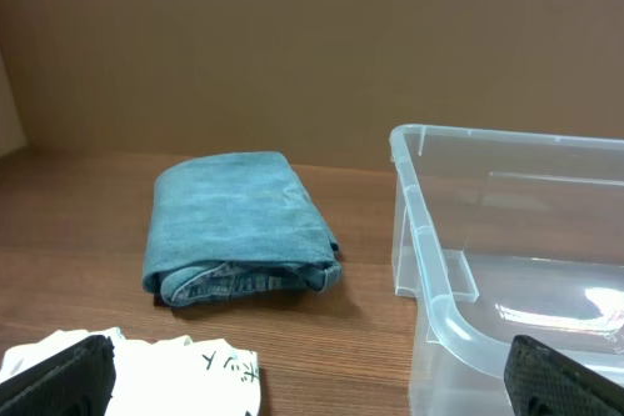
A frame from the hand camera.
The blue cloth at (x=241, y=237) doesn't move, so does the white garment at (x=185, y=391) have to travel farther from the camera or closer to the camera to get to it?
farther
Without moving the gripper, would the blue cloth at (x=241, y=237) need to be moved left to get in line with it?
No.
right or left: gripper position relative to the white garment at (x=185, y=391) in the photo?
right
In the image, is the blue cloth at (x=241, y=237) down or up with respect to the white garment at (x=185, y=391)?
up
